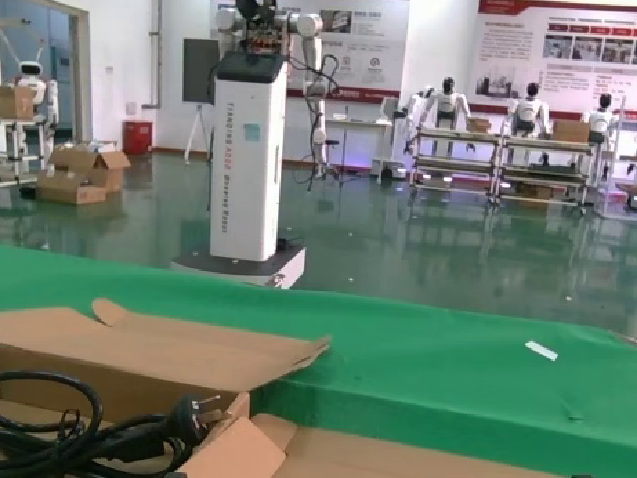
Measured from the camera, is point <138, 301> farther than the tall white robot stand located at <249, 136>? no
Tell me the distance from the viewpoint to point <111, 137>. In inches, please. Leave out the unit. 264.9
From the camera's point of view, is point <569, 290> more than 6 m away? no
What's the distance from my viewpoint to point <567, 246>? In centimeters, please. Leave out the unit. 442.6
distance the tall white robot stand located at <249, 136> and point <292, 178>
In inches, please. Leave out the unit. 146.7
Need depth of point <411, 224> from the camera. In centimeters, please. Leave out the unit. 475.7
